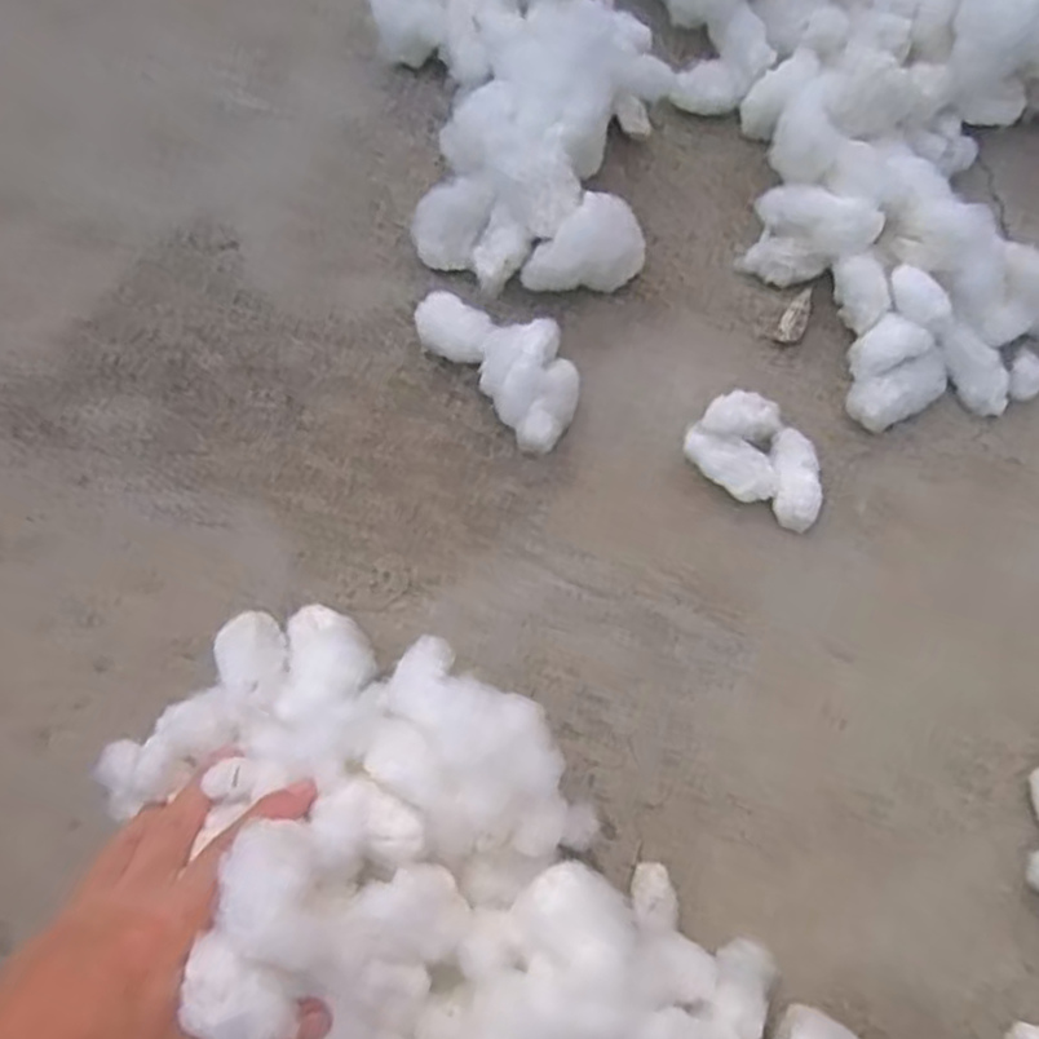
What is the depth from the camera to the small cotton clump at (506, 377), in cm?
52.5
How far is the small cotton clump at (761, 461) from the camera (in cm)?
51.0
